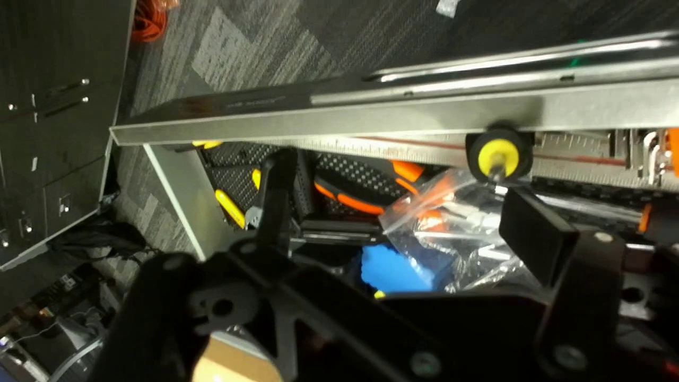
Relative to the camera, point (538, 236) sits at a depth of 5.2 in.
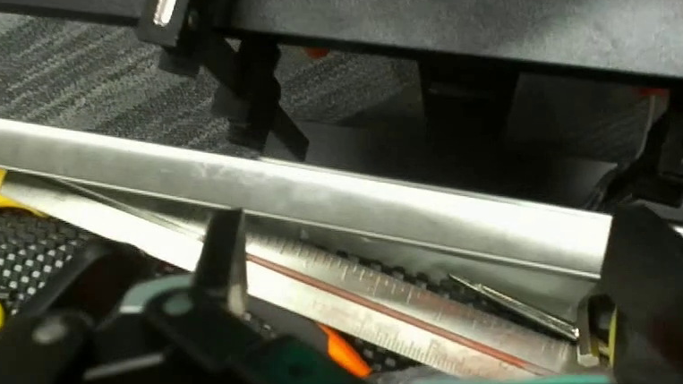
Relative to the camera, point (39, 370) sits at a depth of 3.7 in.
